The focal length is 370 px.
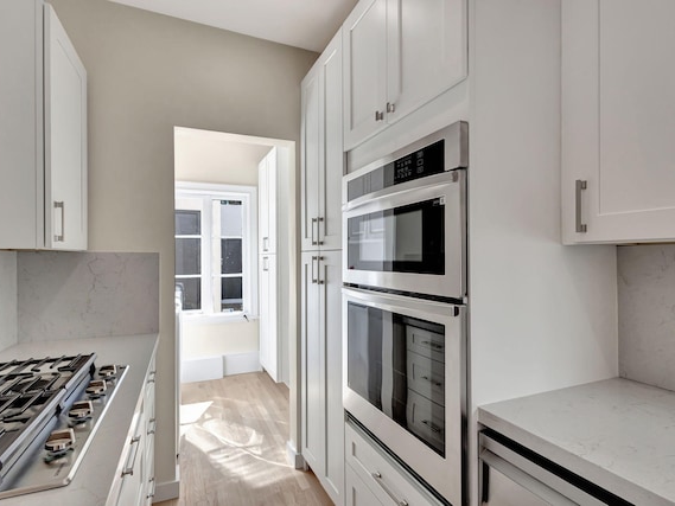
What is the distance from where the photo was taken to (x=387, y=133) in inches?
57.4

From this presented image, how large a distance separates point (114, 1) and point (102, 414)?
2108mm

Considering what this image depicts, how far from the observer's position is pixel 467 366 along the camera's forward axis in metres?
1.04

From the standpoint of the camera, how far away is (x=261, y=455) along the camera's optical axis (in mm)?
2467

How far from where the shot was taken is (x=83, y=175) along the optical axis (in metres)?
1.78

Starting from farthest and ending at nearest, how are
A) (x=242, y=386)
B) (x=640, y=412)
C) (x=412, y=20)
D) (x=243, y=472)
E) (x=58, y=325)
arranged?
1. (x=242, y=386)
2. (x=243, y=472)
3. (x=58, y=325)
4. (x=412, y=20)
5. (x=640, y=412)

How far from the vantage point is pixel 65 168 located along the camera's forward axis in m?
1.47

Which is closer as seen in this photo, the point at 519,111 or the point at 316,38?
the point at 519,111

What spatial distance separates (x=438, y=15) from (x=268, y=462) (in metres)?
2.54

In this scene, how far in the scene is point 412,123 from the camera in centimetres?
131

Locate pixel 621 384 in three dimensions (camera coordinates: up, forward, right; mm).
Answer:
(-438, 1271, 940)

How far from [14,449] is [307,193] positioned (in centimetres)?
176

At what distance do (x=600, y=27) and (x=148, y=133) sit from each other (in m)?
2.03

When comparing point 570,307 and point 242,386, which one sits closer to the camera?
point 570,307

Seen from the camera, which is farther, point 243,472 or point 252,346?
point 252,346

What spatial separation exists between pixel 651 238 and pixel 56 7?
271 cm

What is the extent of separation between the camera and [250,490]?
211 cm

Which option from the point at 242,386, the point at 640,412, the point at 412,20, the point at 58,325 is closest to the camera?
the point at 640,412

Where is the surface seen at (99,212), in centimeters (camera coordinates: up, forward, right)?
(21, 192, -127)

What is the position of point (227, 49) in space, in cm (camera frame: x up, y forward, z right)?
(123, 221, -67)

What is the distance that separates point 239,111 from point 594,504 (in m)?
2.30

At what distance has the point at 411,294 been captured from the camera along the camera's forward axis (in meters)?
1.27

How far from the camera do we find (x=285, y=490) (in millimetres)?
2121
